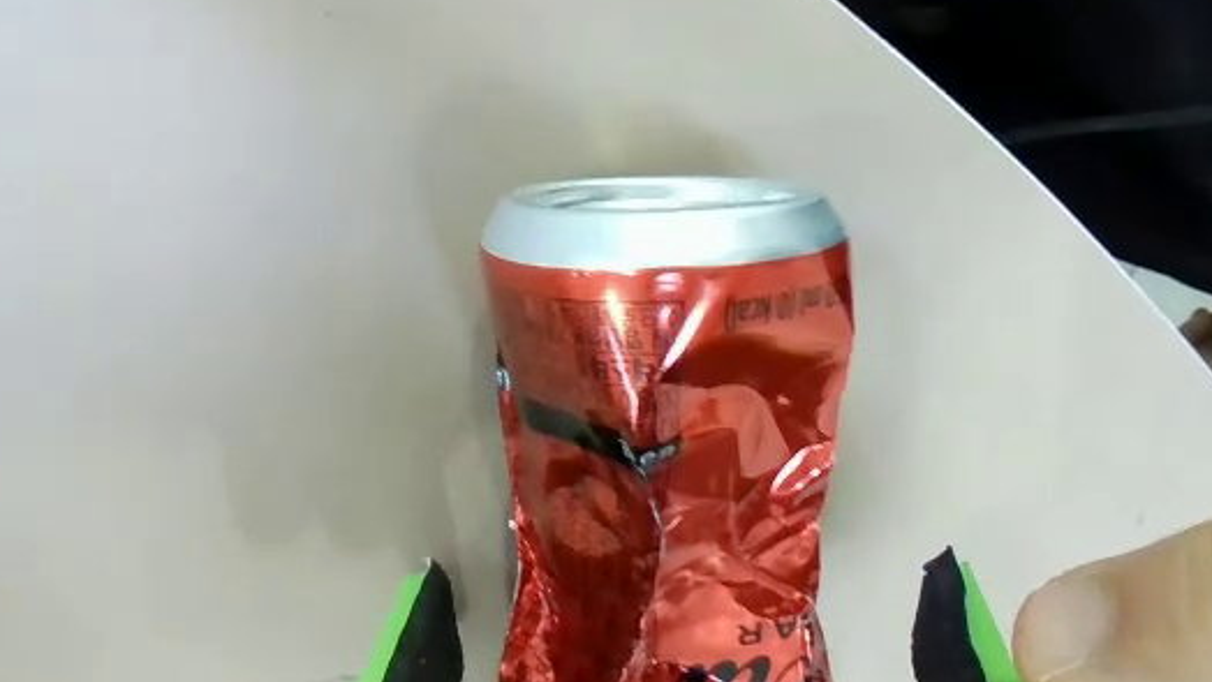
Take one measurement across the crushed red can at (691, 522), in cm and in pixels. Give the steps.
True size ≈ 5.0 cm
Edge pixels: (511, 527), (819, 520)
Apparent size = √((819 - 511)² + (527 - 520)²) = 308 px
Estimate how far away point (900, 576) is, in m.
0.18
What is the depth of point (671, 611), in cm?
11.6
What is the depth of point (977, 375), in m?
0.17
